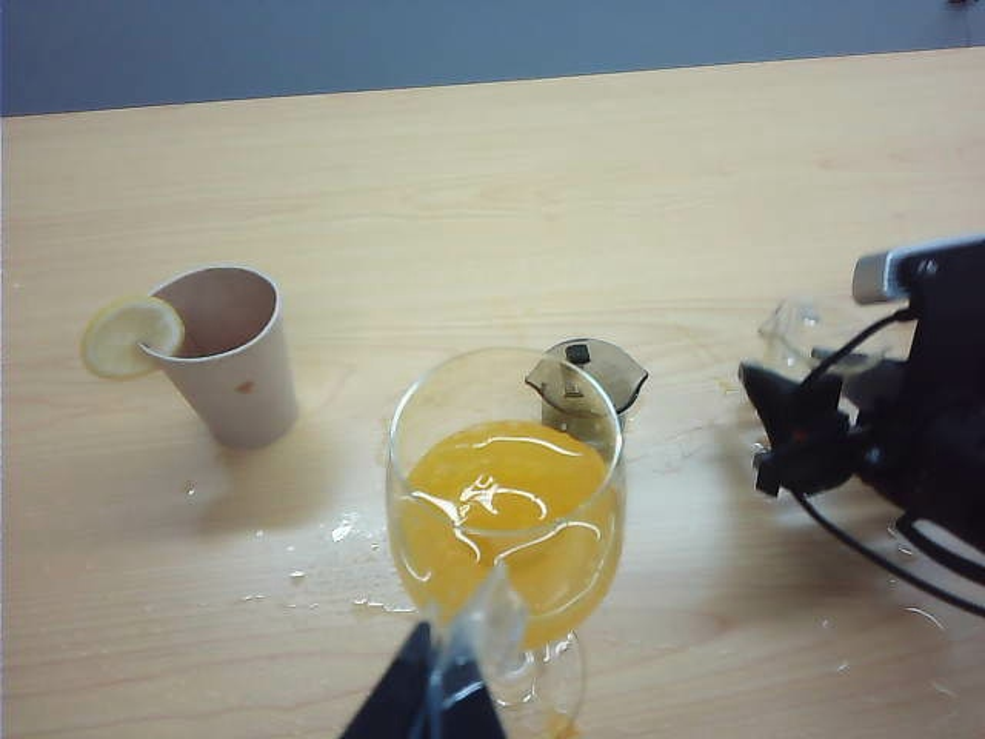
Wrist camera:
To be in line with the paper cup, the fingertips should slide 13.3 cm to the left.
The lemon slice is located 32.5 cm from the end effector's fingertips.
In the pointing direction, the distance still to close between the jaws and the paper cup is 25.3 cm.
